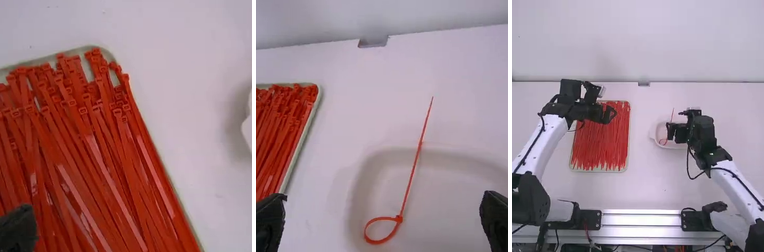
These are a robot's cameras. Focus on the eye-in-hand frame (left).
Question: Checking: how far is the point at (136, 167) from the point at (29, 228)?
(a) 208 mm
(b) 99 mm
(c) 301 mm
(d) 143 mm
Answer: a

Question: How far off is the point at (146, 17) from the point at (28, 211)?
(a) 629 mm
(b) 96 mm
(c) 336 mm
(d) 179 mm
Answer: c

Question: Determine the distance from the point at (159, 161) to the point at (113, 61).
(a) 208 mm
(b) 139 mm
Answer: b

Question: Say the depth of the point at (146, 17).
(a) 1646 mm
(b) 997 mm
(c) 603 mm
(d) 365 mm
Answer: d

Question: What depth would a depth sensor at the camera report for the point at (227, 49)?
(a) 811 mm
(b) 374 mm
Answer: b

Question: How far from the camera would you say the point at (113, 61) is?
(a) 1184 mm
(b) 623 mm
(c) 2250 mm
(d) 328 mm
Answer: d

